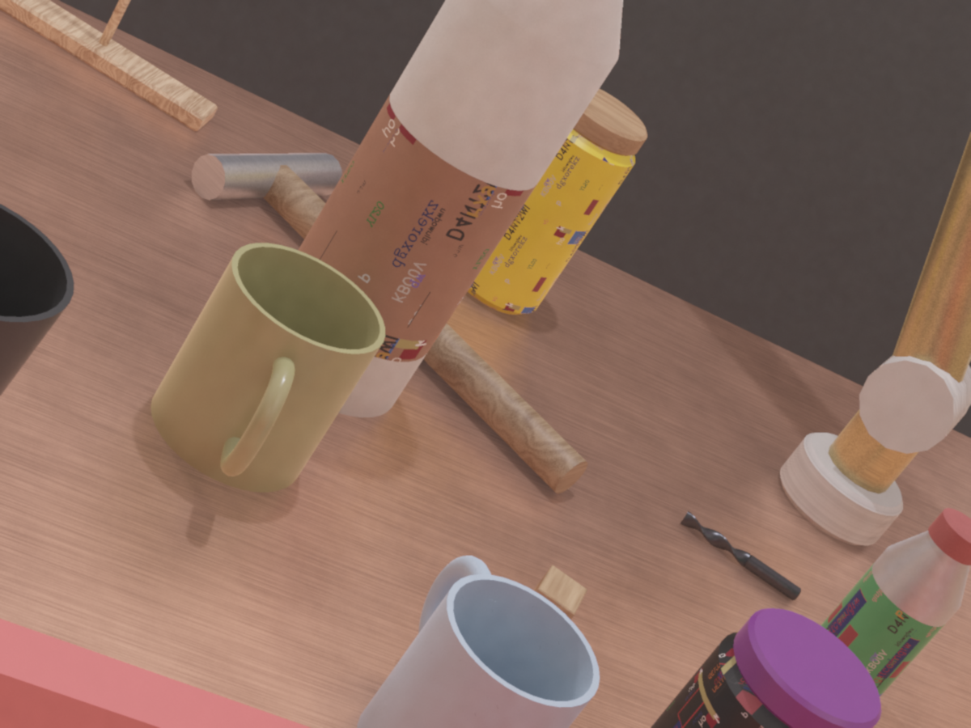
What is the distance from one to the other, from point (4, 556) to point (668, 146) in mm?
952

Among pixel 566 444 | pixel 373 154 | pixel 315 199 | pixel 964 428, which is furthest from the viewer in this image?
pixel 964 428

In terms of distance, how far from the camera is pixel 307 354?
804 mm

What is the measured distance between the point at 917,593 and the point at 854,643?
0.046 meters

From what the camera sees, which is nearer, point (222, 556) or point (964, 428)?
point (222, 556)

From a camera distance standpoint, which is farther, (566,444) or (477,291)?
(477,291)

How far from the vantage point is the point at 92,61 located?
1.112 m

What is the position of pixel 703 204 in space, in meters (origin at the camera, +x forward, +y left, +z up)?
(1.595, -0.196, 0.143)

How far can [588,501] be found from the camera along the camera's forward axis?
1013 millimetres

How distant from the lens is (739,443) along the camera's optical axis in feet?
3.890

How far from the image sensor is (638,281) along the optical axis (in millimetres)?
1318

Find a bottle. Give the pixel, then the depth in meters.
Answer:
(905,598), 0.939 meters

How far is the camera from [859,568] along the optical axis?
1.132 meters

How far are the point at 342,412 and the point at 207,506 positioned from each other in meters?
0.143

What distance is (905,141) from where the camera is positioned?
1.578 m

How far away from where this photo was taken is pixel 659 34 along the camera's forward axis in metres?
1.502

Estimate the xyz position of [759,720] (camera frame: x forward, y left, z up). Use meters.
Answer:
(0.741, -0.114, -0.149)

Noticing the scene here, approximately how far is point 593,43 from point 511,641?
0.289 meters
